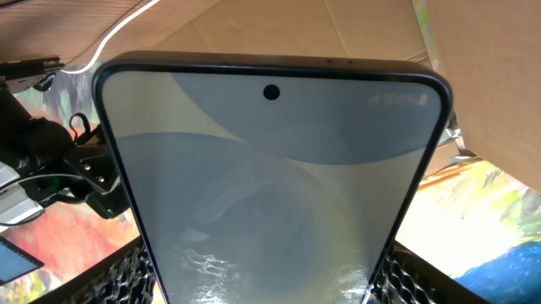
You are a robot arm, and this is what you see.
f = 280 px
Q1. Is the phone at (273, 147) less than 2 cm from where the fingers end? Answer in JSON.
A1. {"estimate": false}

